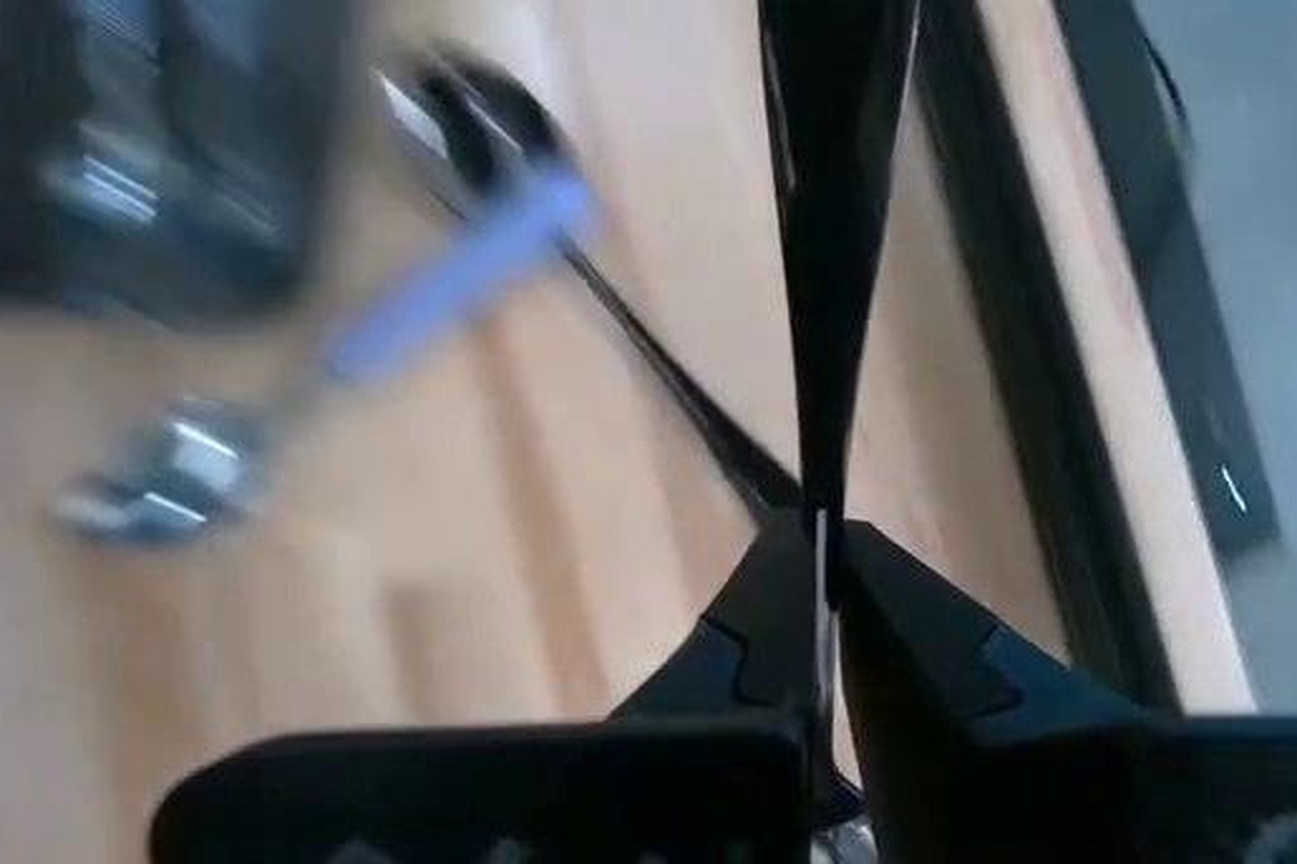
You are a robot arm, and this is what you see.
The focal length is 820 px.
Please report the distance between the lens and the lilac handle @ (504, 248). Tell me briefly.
In camera coordinates, the lilac handle @ (504, 248) has a depth of 22.8 centimetres.
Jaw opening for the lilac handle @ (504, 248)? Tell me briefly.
From the image, the width of the lilac handle @ (504, 248) is estimated at 2.1 centimetres.
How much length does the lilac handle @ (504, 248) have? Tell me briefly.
The maximum extent of the lilac handle @ (504, 248) is roughly 9.1 centimetres.
